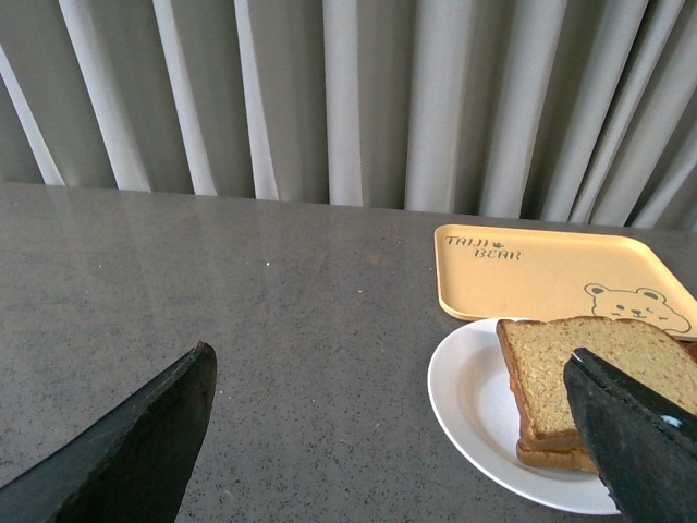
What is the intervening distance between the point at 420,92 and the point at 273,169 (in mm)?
261

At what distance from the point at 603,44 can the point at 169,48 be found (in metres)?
0.599

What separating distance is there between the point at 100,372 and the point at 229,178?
0.446 m

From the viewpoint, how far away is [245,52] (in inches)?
23.93

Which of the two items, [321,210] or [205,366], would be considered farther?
[321,210]

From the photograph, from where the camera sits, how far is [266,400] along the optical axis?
39.1 cm

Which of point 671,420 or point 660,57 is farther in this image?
point 660,57

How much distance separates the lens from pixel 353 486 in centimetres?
32.1

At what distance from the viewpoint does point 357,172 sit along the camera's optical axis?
0.706 m

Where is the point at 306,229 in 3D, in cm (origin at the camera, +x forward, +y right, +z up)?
(68.8, -6.6, 6.0)

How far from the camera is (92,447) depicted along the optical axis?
6.7 cm

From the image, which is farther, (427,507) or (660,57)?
(660,57)

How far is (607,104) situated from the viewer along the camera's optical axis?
0.595 meters

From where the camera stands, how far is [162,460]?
3.07 inches

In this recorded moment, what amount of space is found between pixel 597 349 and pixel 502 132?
0.398 m

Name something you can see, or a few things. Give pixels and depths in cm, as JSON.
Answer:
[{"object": "plate", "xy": [468, 393], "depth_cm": 38.8}]

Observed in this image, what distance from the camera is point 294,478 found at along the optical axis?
0.326m

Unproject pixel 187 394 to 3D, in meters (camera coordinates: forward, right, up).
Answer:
(0.085, -0.031, -0.025)
